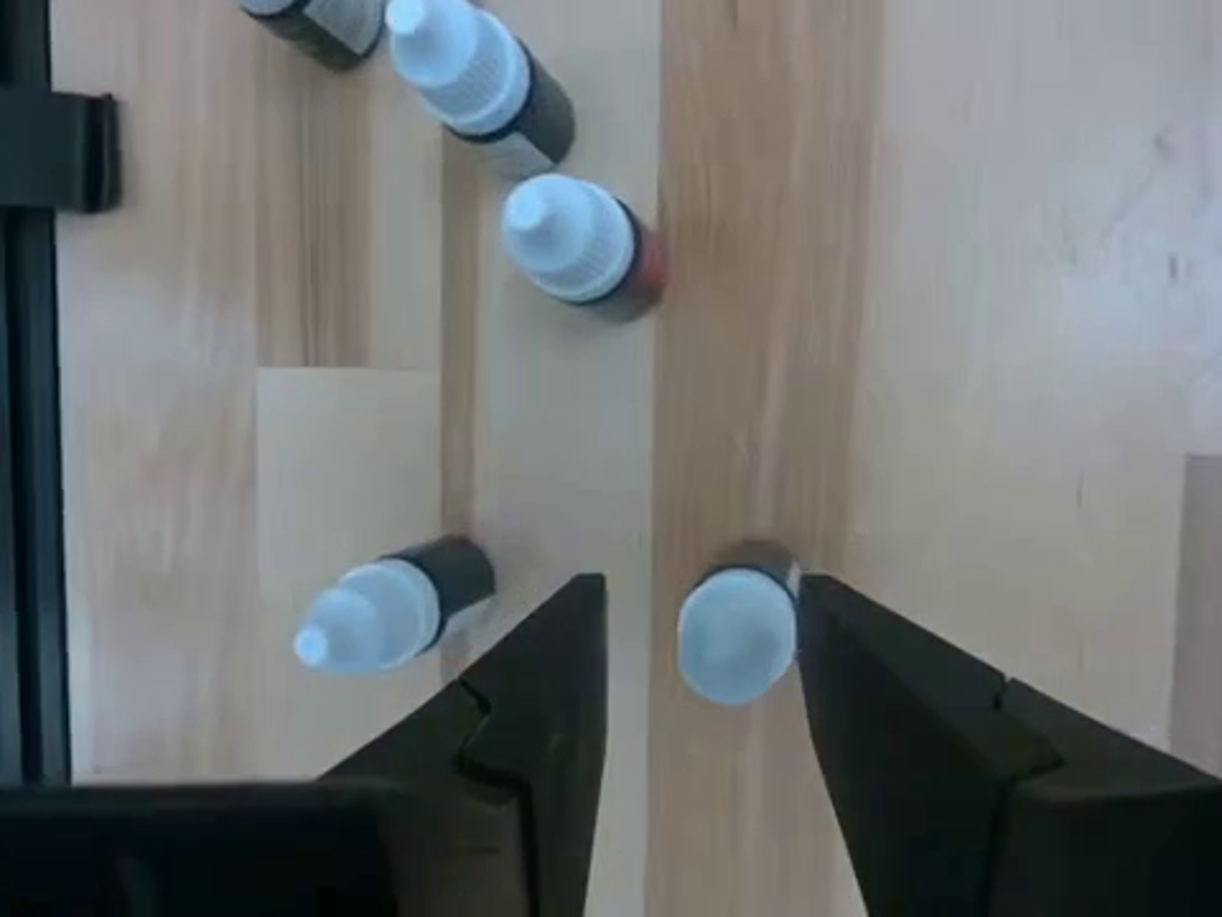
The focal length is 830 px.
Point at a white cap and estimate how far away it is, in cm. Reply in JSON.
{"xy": [737, 615], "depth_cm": 11.8}
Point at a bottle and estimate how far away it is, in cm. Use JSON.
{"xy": [408, 597], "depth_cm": 13.6}
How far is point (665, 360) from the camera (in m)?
0.156
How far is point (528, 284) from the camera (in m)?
0.162
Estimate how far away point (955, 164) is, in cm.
14.2
